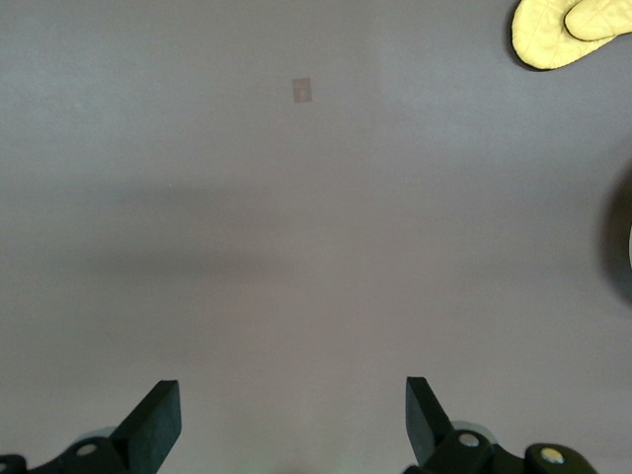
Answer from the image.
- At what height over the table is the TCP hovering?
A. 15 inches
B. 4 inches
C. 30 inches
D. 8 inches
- A
